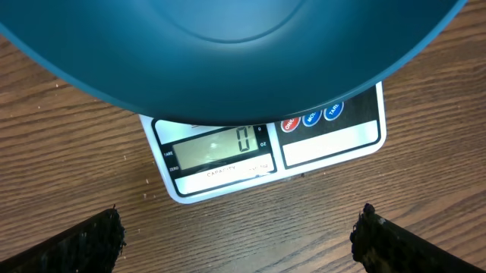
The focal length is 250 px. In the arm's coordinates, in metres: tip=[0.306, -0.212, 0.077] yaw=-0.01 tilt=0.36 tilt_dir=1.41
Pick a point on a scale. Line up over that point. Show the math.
Scale: at (216, 160)
Going straight down, the gripper lands at: (236, 177)
Gap right in the picture ≈ -0.012 m
Gap up in the picture ≈ 0.012 m
Picture right, in the arm's axes = (cos(yaw), sin(yaw)) = (cos(-0.01), sin(-0.01)) = (1.000, -0.010)
Picture up, in the arm's axes = (-sin(yaw), cos(yaw)) = (0.010, 1.000)
Move = gap right × picture right + gap up × picture up = -0.012 × (1.000, -0.010) + 0.012 × (0.010, 1.000) = (-0.012, 0.012) m
New position = tip + move = (0.306, -0.212) + (-0.012, 0.012) = (0.294, -0.200) m
Distance to move = √((-0.012)² + 0.012²) = 0.017 m
Already lined up (within 0.02 m)? 0.017 < 0.02, so yes
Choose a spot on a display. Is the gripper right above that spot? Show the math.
Display: at (231, 142)
Going straight down, the gripper lands at: (236, 177)
Gap right in the picture ≈ -0.003 m
Gap up in the picture ≈ 0.023 m
Picture right, in the arm's axes = (cos(yaw), sin(yaw)) = (cos(-0.01), sin(-0.01)) = (1.000, -0.010)
Picture up, in the arm's axes = (-sin(yaw), cos(yaw)) = (0.010, 1.000)
Move = gap right × picture right + gap up × picture up = -0.003 × (1.000, -0.010) + 0.023 × (0.010, 1.000) = (-0.003, 0.023) m
New position = tip + move = (0.306, -0.212) + (-0.003, 0.023) = (0.303, -0.189) m
Distance to move = √((-0.003)² + 0.023²) = 0.023 m
Lined up (within 0.02 m)? 0.023 ≥ 0.02, so no
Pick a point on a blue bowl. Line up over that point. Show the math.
Blue bowl: at (196, 61)
Going straight down, the gripper lands at: (236, 177)
Gap right in the picture ≈ -0.023 m
Gap up in the picture ≈ 0.069 m
Picture right, in the arm's axes = (cos(yaw), sin(yaw)) = (cos(-0.01), sin(-0.01)) = (1.000, -0.010)
Picture up, in the arm's axes = (-sin(yaw), cos(yaw)) = (0.010, 1.000)
Move = gap right × picture right + gap up × picture up = -0.023 × (1.000, -0.010) + 0.069 × (0.010, 1.000) = (-0.022, 0.069) m
New position = tip + move = (0.306, -0.212) + (-0.022, 0.069) = (0.284, -0.143) m
Distance to move = √((-0.022)² + 0.069²) = 0.072 m
Already lined up (within 0.02 m)? 0.072 ≥ 0.02, so no
